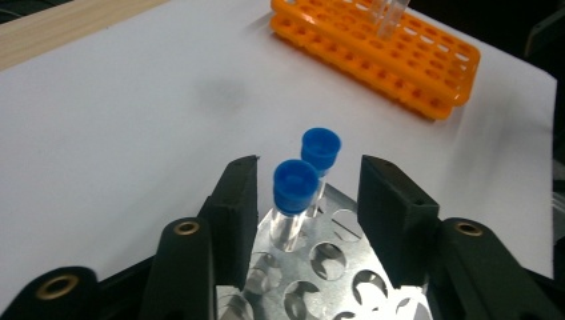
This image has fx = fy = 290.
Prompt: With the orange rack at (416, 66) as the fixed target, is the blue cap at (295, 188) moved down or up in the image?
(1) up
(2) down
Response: 1

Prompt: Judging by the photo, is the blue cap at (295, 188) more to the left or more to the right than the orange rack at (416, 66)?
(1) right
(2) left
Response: 2

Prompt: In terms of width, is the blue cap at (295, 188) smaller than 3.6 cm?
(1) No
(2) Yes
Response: 2

